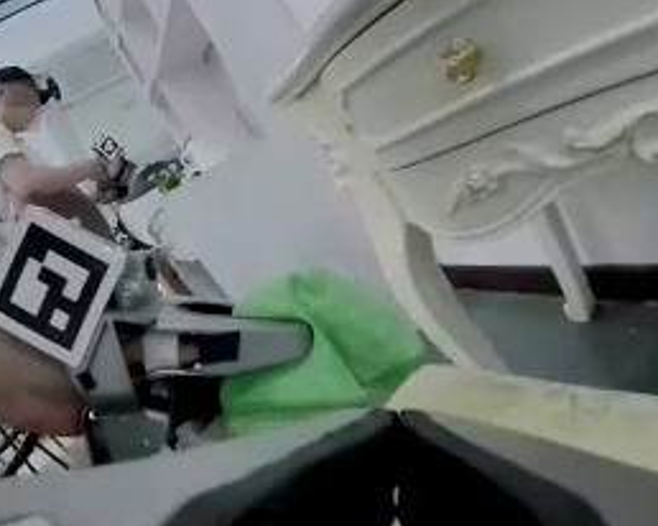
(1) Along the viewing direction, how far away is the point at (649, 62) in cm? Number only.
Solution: 16.5
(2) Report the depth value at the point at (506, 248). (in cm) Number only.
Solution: 100.7
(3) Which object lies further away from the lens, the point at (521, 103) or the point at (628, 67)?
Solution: point at (521, 103)
